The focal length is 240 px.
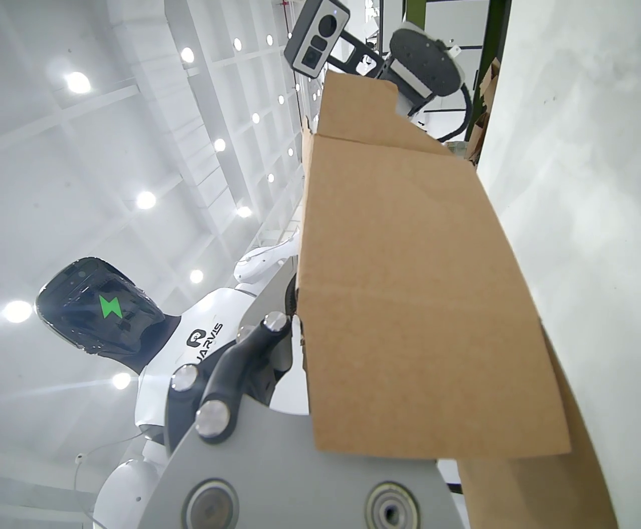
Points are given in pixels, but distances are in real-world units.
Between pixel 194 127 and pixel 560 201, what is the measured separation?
4.596 m

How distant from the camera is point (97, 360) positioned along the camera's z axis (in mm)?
2780

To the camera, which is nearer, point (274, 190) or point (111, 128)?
point (111, 128)

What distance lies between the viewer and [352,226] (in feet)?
0.260

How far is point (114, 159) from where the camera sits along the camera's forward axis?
2.949 metres

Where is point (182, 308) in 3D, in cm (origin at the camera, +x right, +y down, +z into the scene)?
(-219.3, 94.2, 383.0)

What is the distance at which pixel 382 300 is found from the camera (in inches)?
2.56

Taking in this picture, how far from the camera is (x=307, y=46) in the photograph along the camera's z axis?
0.218 metres

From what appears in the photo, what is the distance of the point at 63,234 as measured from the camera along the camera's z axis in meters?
2.524

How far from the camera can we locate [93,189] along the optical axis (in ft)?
9.074

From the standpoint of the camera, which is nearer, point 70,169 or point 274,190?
point 70,169

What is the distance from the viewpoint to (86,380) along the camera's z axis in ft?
8.744

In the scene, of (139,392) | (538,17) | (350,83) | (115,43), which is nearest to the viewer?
(350,83)

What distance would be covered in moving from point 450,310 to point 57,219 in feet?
12.484

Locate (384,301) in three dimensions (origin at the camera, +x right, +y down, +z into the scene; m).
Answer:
(0.019, 0.014, 0.065)

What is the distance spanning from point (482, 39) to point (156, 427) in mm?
1406

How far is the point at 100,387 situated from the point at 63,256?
5.577 feet

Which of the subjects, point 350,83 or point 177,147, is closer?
point 350,83

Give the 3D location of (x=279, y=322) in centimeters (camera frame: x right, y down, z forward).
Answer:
(-1.3, 2.5, 8.2)

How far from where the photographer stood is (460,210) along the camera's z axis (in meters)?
0.087

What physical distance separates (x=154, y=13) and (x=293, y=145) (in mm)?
3612

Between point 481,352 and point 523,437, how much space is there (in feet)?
0.067

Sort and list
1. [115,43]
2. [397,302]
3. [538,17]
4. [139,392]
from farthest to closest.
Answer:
[115,43]
[139,392]
[538,17]
[397,302]
